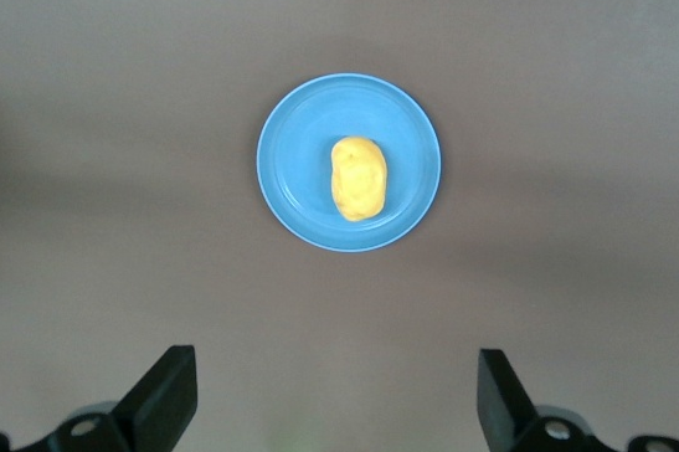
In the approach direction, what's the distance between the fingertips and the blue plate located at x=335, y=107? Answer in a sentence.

The gripper's remaining advance to be level with the blue plate located at x=335, y=107 is 14.6 in.

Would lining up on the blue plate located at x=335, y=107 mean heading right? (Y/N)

N

